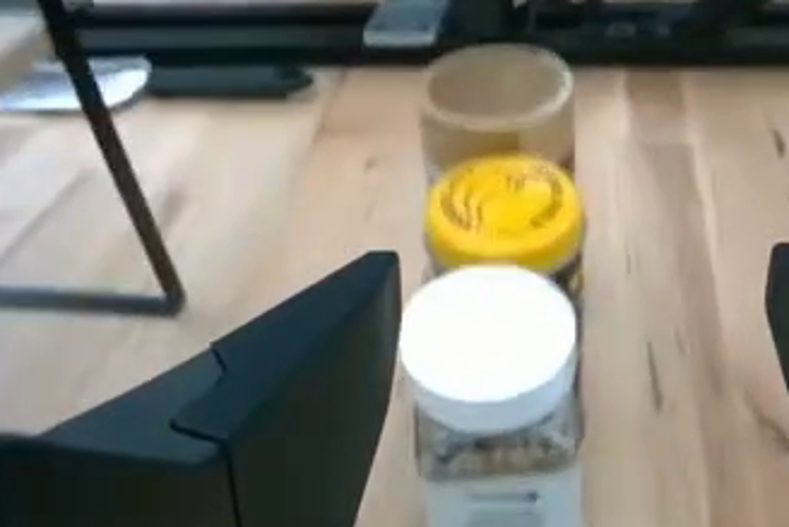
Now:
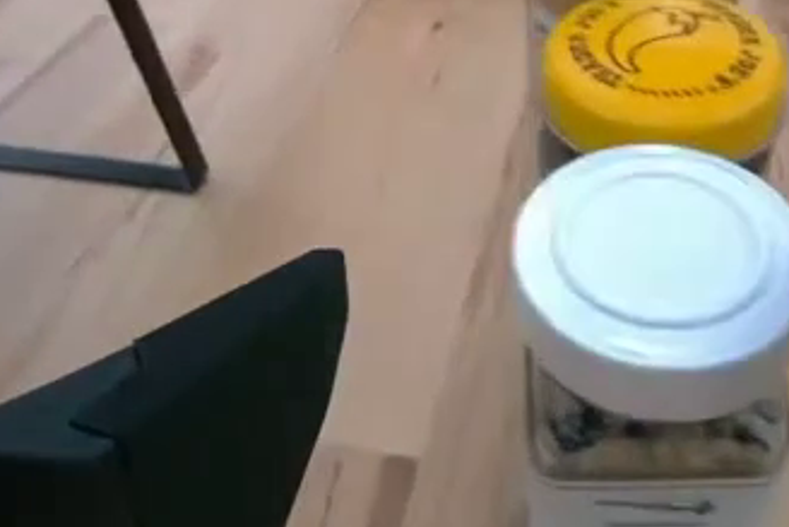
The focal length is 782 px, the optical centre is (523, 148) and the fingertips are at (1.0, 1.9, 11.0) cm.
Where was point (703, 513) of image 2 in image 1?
[533, 499]
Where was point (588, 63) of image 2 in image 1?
[452, 214]
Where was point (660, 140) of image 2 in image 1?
[495, 263]
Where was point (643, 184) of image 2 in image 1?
[478, 291]
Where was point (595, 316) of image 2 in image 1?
[446, 374]
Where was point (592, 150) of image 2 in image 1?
[451, 272]
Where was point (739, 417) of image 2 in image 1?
[543, 432]
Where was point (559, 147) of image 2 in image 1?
[437, 268]
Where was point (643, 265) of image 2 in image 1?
[477, 343]
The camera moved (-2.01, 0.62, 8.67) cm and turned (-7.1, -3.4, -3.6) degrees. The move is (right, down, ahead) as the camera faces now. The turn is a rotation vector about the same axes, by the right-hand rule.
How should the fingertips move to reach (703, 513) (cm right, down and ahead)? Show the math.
Match in image 1: (533, 499)
Lens distortion: small
With the camera's turn undone = (533, 499) rotated by (7.1, 3.4, 3.6) degrees = (560, 390)
Shift in x = 560 − 703 = -143 px
Pixels from centre = 560 − 523 = 37 px
Depth = (focal length × move right − pixels from centre × move ahead) / shift = (782 × (-2.01) − 37 × 8.67) / (-143) = (-1571.82 − 320.79) / (-143) = -1892.61 / (-143) = 13.2 cm
Right of the camera = (x − centre x) × depth / focal length = (703 − 523) × 13.2 / 782 = 3.0 cm
Down from the camera = (y − centre y) × depth / focal length = (513 − 148) × 13.2 / 782 = 6.2 cm
Offset = (right, down, depth) − fingertips = (3.0, 6.2, 13.2) − (1.0, 1.9, 11.0) = (2.0, 4.3, 2.2) cm
Between the fingers? no
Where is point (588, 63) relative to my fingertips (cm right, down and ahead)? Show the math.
Match in image 1: (452, 214)
Lens distortion: small
With the camera's turn undone = (452, 214) rotated by (7.1, 3.4, 3.6) degrees = (498, 114)
Shift in x = 498 − 588 = -90 px
Pixels from centre = 498 − 523 = -25 px
Depth = (focal length × move right − pixels from centre × move ahead) / shift = (782 × (-2.01) − (-25) × 8.67) / (-90) = (-1571.82 − (-216.75)) / (-90) = -1355.07 / (-90) = 15.1 cm
Right of the camera = (x − centre x) × depth / focal length = (588 − 523) × 15.1 / 782 = 1.3 cm
Down from the camera = (y − centre y) × depth / focal length = (63 − 148) × 15.1 / 782 = -1.6 cm
Offset = (right, down, depth) − fingertips = (1.3, -1.6, 15.1) − (1.0, 1.9, 11.0) = (0.3, -3.5, 4.1) cm
Between the fingers? no
